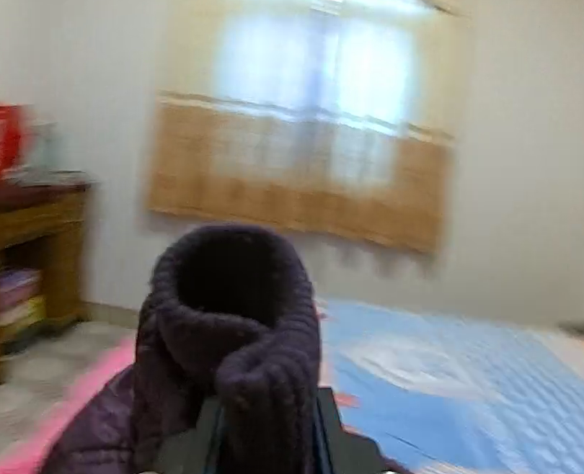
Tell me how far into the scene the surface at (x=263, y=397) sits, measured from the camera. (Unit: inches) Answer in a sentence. The range from the camera to the surface at (x=263, y=397) is 3.3 in.
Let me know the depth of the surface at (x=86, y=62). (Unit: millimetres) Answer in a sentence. The depth of the surface at (x=86, y=62) is 2010 mm.
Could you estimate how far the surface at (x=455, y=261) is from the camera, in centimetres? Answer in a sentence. In camera coordinates, the surface at (x=455, y=261) has a depth of 208.6 cm.
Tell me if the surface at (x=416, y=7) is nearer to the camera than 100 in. Yes.
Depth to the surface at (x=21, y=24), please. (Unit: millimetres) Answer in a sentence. Relative to the camera, the surface at (x=21, y=24) sits at a depth of 1838 mm.
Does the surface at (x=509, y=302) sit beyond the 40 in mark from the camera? Yes.
